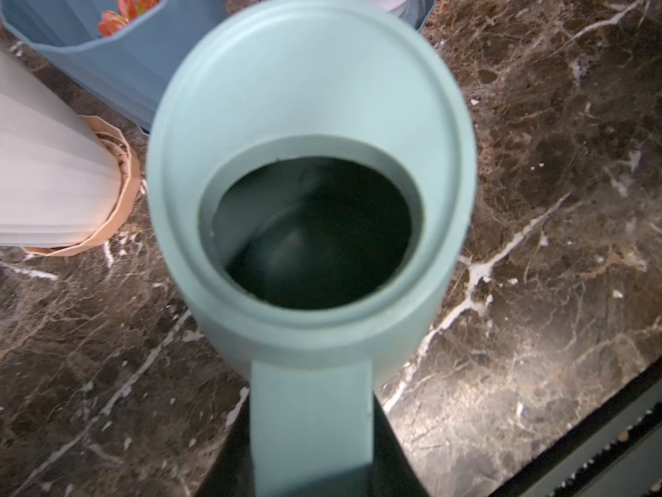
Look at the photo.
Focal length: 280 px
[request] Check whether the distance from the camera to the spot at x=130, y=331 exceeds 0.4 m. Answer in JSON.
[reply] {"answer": false}
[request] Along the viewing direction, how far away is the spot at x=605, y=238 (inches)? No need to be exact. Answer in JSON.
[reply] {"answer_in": 9}
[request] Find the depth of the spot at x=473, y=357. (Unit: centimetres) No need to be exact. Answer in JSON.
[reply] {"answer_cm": 22}
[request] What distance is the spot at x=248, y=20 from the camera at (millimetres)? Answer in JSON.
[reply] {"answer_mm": 66}
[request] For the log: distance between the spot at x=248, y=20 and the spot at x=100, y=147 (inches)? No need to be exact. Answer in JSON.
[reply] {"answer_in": 10}
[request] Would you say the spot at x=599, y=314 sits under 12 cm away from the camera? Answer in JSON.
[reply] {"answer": false}
